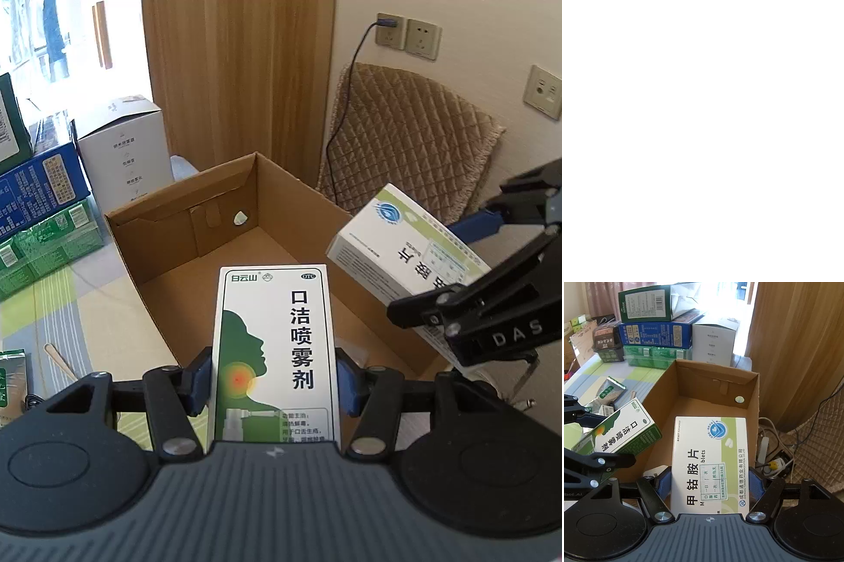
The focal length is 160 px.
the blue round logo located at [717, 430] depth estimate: 12.8 centimeters
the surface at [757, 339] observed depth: 47.5 centimeters
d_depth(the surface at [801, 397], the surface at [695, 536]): 53.1 centimeters
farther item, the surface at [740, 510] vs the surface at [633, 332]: the surface at [633, 332]
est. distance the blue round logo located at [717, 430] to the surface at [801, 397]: 60.3 centimeters
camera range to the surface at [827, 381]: 47.3 centimeters
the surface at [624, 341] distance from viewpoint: 45.7 centimeters
